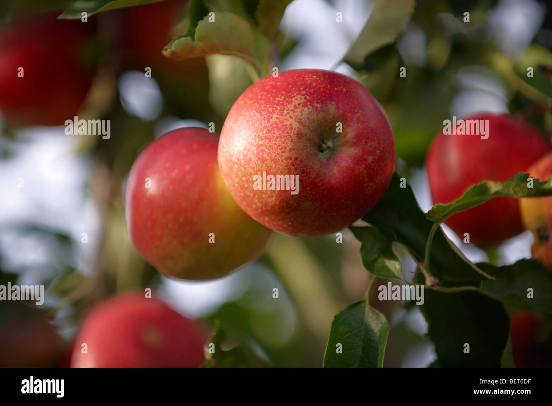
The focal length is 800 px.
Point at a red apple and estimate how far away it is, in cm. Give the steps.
Pixel: (306, 150)
Edge pixels: (218, 147), (394, 157)
Apparent span = sqrt((394 - 218)^2 + (157 - 147)^2) = 176 px
Actual span ≈ 7.2 cm
Depth = focal length * actual span / apparent span = 800 * 7.2 / 176 = 32.7 cm
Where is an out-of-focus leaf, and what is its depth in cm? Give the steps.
Pixel: (418, 234)
Edge pixels: (382, 198), (474, 280)
Apparent span = sqrt((474 - 382)^2 + (280 - 198)^2) = 123 px
Actual span ≈ 5.4 cm
Depth = focal length * actual span / apparent span = 800 * 5.4 / 123 = 35.1 cm
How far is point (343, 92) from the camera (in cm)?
33.1
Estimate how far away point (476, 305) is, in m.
0.377
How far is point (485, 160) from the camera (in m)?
0.429
